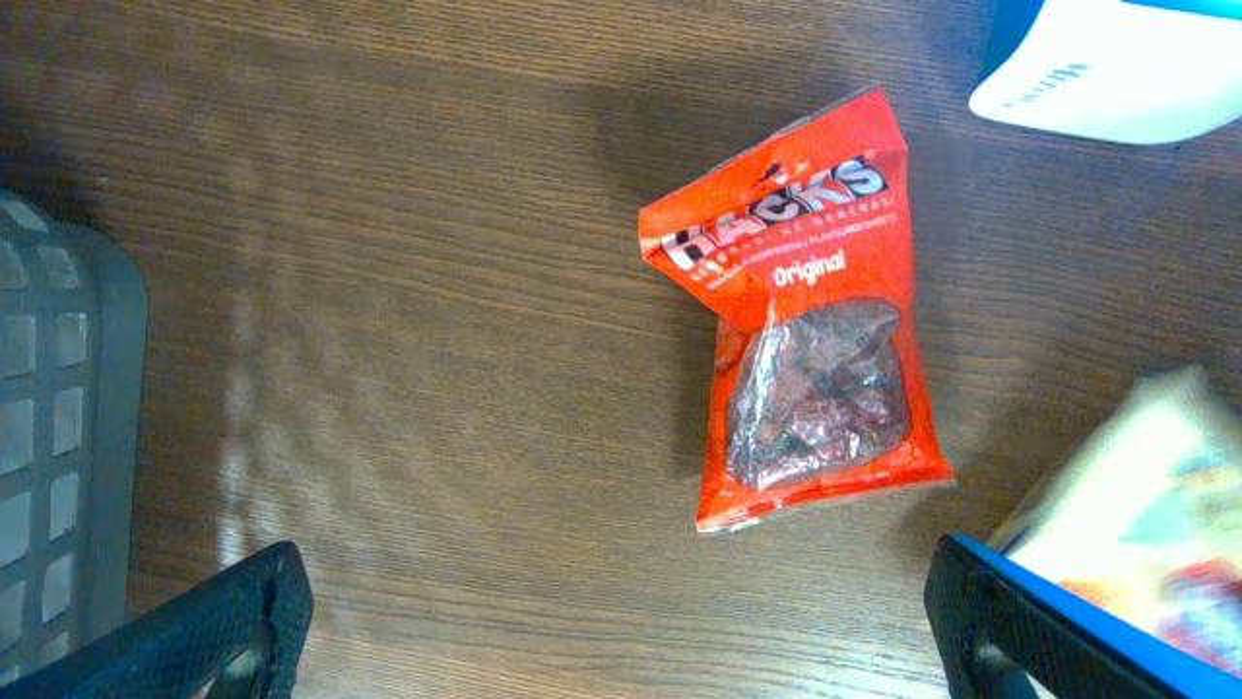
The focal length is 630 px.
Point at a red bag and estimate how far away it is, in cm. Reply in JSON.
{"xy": [783, 239], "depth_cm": 22.3}
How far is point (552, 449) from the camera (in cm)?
29.3
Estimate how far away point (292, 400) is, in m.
0.30
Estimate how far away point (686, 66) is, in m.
0.27
